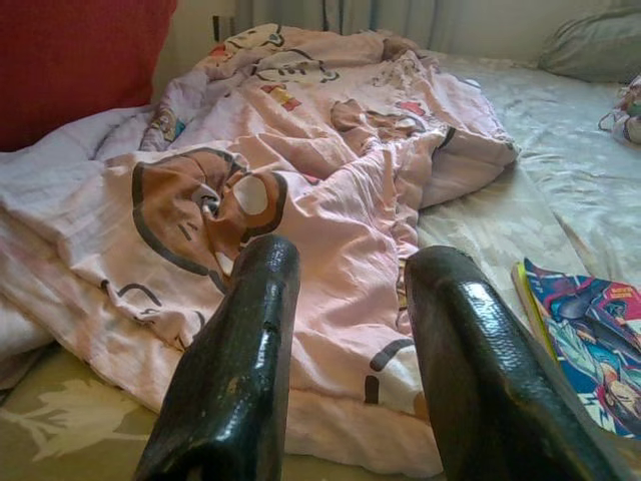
Point (516, 222) is how far from the camera?
0.561 metres

Distance from camera to point (63, 53): does it exceed 0.32 metres?
Yes

From the camera, how far is point (263, 168)?
0.475 metres

Guess how far point (299, 351) is from the lens.
0.303 metres

